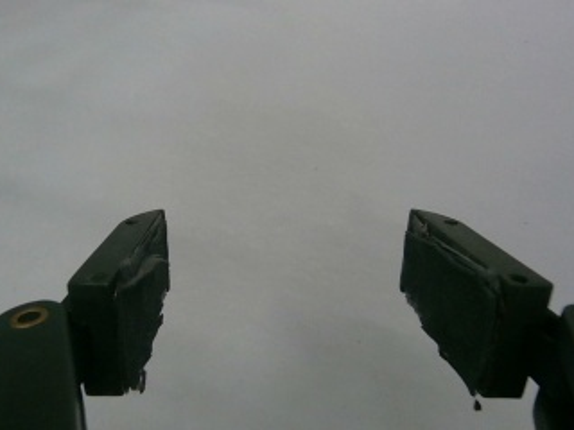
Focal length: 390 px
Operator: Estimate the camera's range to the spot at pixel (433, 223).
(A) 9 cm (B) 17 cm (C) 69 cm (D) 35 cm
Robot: A
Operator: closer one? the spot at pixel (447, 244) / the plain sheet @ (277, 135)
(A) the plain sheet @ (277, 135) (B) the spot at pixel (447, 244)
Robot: B
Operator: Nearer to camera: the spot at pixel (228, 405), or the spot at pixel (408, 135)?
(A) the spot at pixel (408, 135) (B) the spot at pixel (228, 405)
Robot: B
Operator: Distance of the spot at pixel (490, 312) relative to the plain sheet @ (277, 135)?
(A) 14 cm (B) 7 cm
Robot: A
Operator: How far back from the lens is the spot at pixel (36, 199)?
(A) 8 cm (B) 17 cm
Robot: B
